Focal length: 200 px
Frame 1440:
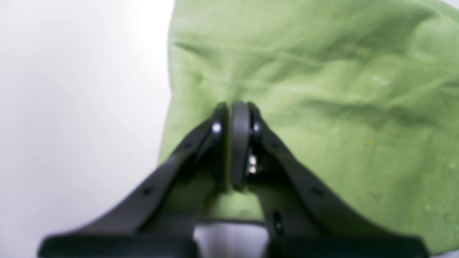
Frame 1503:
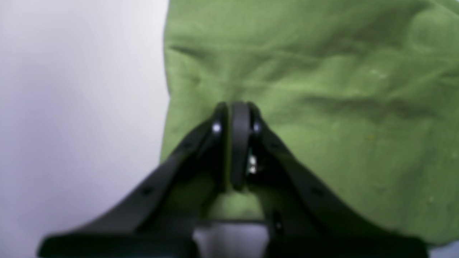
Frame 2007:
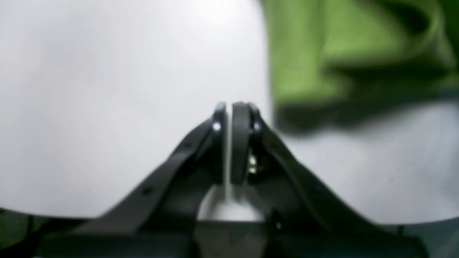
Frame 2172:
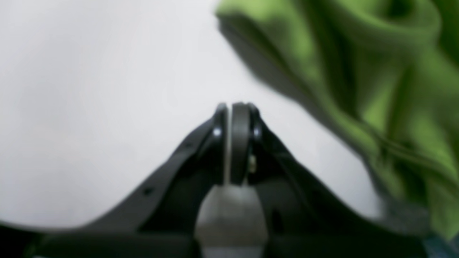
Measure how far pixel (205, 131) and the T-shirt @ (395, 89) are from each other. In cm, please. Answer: Approximately 11.5 cm.
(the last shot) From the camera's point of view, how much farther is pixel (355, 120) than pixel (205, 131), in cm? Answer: Approximately 2.6 cm.
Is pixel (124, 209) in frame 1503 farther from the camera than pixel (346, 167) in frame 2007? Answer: Nope.
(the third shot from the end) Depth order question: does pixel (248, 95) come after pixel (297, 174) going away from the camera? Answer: Yep.
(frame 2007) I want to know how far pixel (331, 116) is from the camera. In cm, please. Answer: Approximately 12.4 cm.
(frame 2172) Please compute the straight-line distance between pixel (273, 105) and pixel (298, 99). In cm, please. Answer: Approximately 1.6 cm.
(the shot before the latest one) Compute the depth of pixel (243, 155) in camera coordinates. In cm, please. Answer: Approximately 9.8 cm.
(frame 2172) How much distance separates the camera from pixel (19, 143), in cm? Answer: Approximately 12.9 cm.
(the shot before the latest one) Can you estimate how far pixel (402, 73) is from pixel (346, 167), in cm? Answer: Approximately 6.4 cm.
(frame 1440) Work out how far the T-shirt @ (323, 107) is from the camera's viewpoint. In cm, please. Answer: Approximately 12.3 cm.
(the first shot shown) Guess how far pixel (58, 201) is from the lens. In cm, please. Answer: Approximately 12.7 cm.
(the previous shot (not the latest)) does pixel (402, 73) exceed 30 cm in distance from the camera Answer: Nope.
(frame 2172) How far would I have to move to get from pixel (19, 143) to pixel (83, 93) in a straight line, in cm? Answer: Approximately 6.1 cm.
